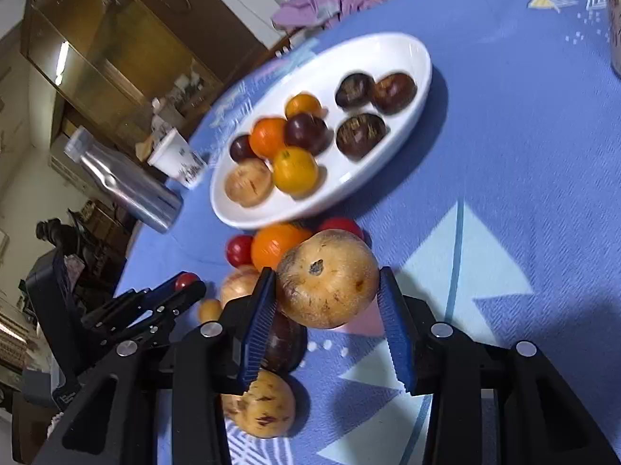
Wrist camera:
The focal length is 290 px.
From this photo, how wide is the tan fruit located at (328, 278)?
About 4.5 cm
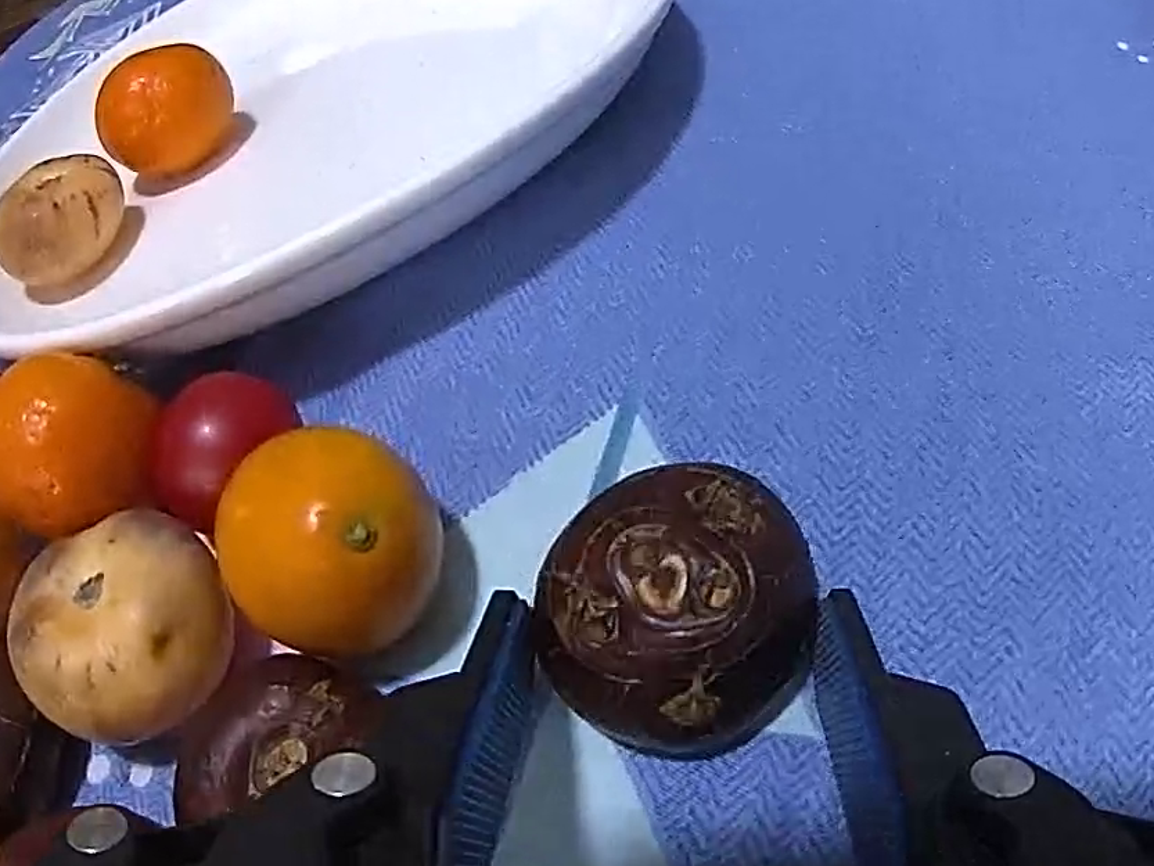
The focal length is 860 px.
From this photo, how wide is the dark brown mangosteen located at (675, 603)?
About 4.0 cm
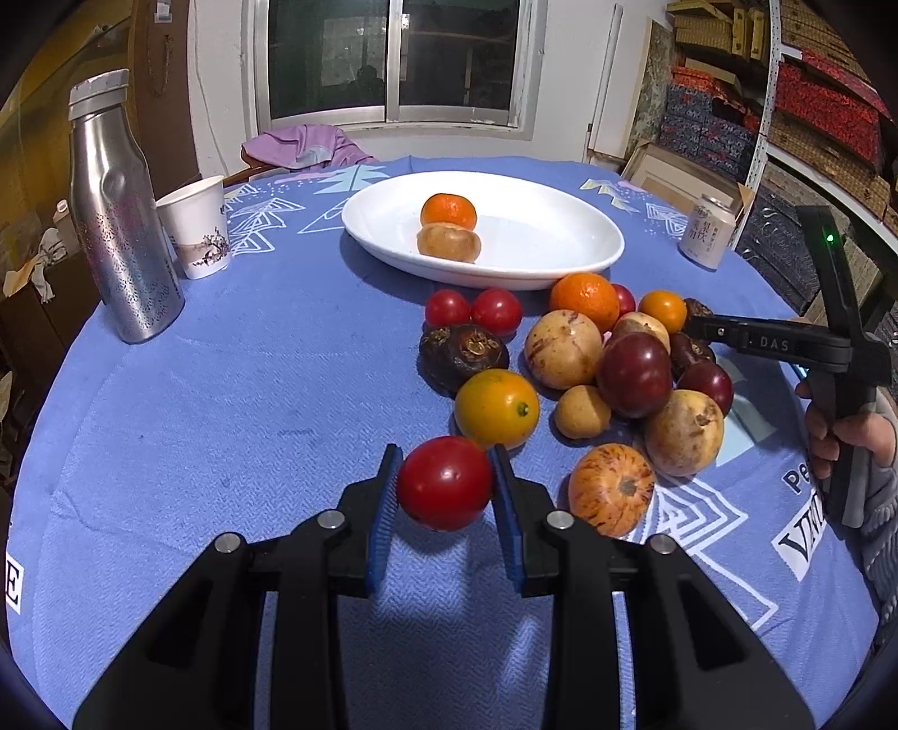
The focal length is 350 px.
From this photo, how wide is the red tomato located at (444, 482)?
About 3.0 cm
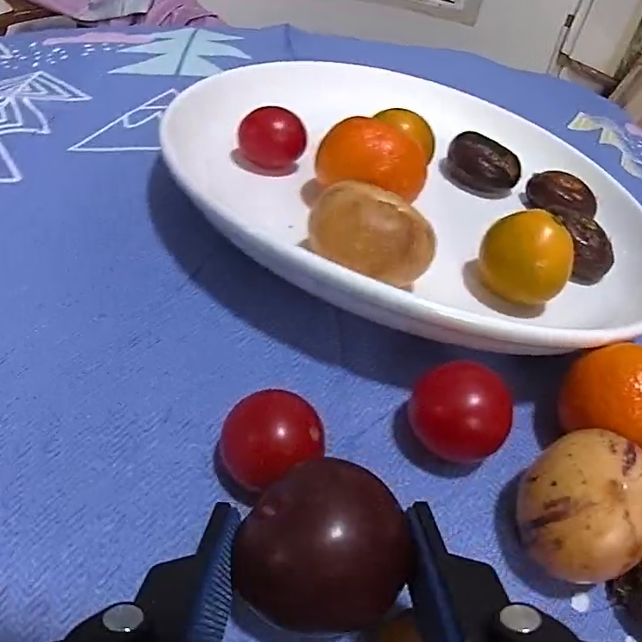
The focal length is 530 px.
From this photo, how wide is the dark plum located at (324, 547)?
About 3.5 cm
